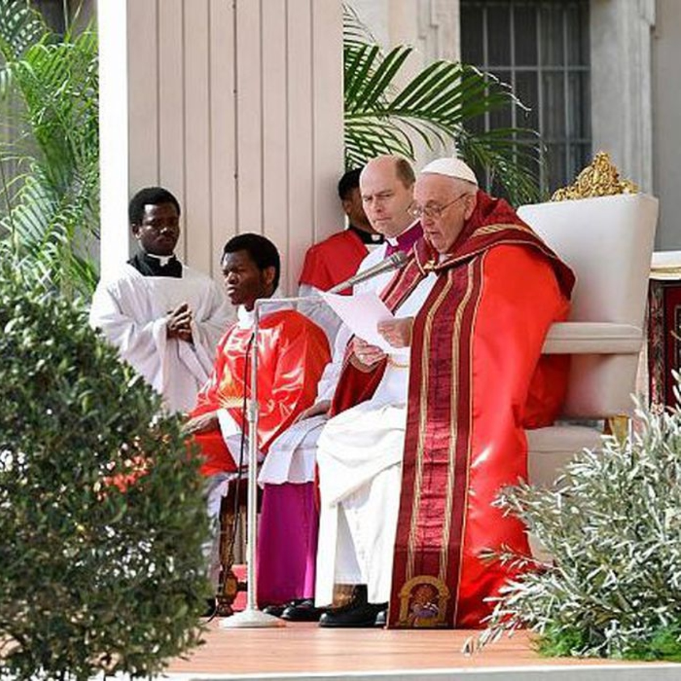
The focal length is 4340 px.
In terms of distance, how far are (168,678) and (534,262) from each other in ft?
17.3

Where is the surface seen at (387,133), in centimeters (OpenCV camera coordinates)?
(22, -97, 2041)

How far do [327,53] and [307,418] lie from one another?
3.73m

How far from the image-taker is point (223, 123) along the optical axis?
59.5 ft

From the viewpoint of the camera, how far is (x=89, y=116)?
800 inches

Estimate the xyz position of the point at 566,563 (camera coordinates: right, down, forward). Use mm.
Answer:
(573, 567, 11031)

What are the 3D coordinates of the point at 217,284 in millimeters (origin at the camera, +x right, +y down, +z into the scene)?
(-503, -230, 17698)

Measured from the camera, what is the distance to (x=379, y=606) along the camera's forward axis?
1417 centimetres

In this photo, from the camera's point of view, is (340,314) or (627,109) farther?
(627,109)

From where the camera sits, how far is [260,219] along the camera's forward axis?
18.2 meters

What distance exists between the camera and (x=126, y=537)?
7908 mm

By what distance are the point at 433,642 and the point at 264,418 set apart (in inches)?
122

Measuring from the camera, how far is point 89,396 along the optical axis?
7.85 metres

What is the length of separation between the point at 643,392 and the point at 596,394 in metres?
3.54

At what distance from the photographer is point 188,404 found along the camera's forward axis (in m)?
17.2

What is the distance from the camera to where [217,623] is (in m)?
14.2

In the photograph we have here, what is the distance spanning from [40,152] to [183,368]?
4.91 metres

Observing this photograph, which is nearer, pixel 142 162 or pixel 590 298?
pixel 590 298

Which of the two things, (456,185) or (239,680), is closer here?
(239,680)

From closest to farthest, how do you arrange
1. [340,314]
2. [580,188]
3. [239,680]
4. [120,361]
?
[120,361], [239,680], [340,314], [580,188]

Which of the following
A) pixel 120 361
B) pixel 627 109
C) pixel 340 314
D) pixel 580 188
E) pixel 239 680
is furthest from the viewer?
pixel 627 109

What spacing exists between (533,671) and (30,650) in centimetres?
238

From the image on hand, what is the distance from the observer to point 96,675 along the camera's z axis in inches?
353
